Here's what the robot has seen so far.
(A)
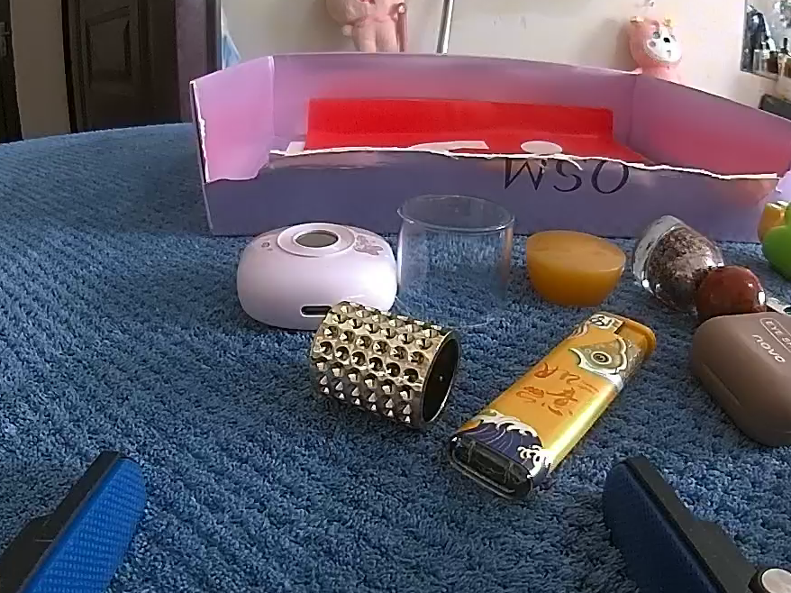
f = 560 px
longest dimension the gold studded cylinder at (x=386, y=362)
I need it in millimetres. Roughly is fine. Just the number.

36

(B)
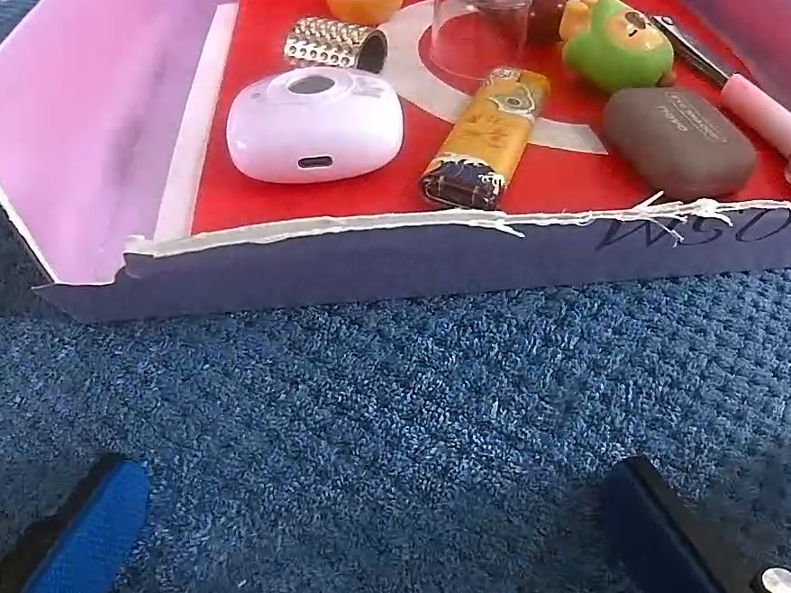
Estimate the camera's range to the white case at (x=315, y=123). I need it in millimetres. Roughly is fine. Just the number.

143

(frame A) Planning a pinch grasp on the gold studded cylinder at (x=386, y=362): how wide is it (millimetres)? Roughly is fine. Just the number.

24

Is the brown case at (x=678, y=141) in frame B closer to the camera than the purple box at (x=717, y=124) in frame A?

Yes

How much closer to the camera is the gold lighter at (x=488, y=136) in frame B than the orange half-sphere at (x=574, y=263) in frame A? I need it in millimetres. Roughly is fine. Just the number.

25

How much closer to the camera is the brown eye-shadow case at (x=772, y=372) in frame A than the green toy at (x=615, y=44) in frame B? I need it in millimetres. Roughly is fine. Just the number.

57

